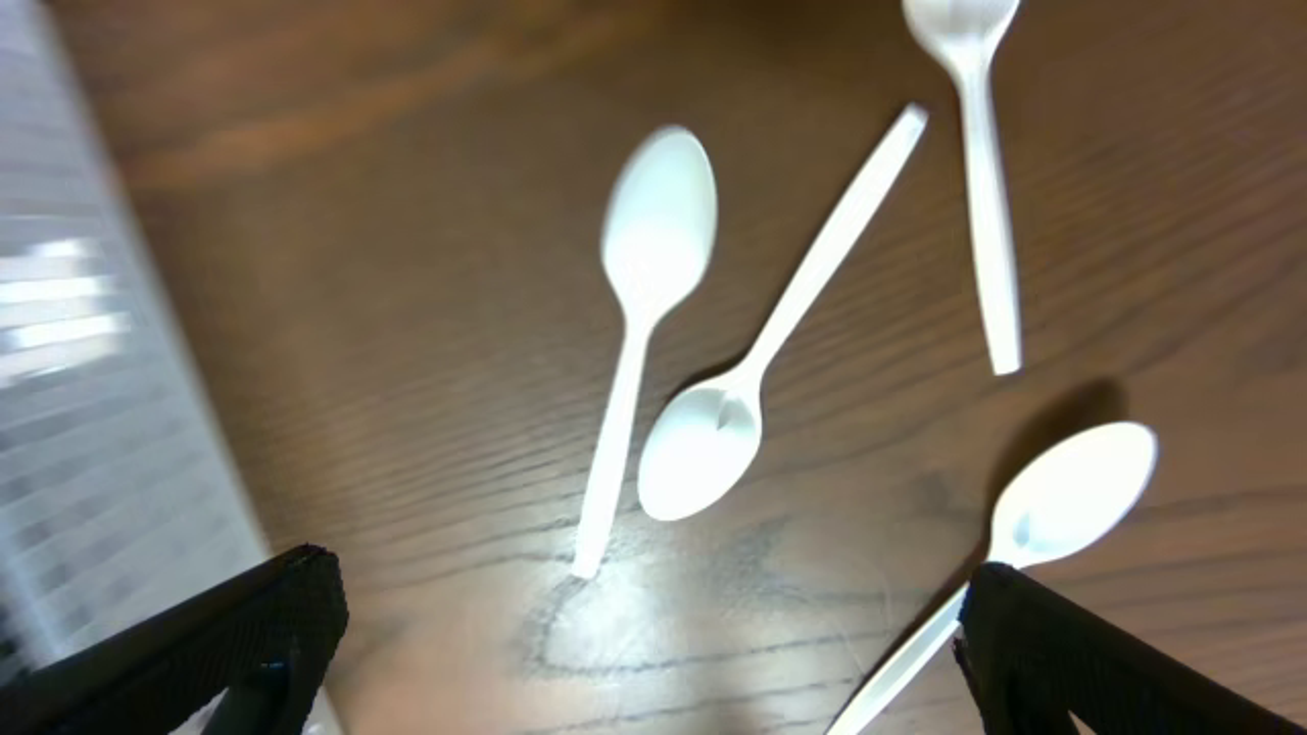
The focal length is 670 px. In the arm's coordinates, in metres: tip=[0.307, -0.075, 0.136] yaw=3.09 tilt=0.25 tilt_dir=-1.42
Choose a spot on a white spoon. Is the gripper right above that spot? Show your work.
White spoon: pixel (705, 437)
Spot straight below the gripper: (671, 385)
Offset right in the image: about 0.013 m
Offset up in the image: about -0.018 m
Image right, in the arm's axes = (cos(yaw), sin(yaw)) = (cos(3.09), sin(3.09)) = (-0.999, 0.052)
Image up, in the arm's axes = (-sin(yaw), cos(yaw)) = (-0.052, -0.999)
Move = offset right * image right + offset up * image up = 0.013 * (-0.999, 0.052) + (-0.018) * (-0.052, -0.999) = (-0.012, 0.019) m
Goal = tip + move = (0.307, -0.075) + (-0.012, 0.019) = (0.295, -0.056) m
Distance to move = sqrt((-0.012)^2 + 0.019^2) = 0.022 m
Lined up (within 0.02 m)? 0.022 >= 0.02, so no
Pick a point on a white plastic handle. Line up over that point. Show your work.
White plastic handle: pixel (864, 194)
Spot straight below the gripper: (671, 385)
Offset right in the image: about 0.065 m
Offset up in the image: about 0.068 m
Image right, in the arm's axes = (cos(yaw), sin(yaw)) = (cos(3.09), sin(3.09)) = (-0.999, 0.052)
Image up, in the arm's axes = (-sin(yaw), cos(yaw)) = (-0.052, -0.999)
Move = offset right * image right + offset up * image up = 0.065 * (-0.999, 0.052) + 0.068 * (-0.052, -0.999) = (-0.068, -0.065) m
Goal = tip + move = (0.307, -0.075) + (-0.068, -0.065) = (0.239, -0.140) m
Distance to move = sqrt((-0.068)^2 + (-0.065)^2) = 0.094 m
Lined up before moving (within 0.02 m)? 0.094 >= 0.02, so no
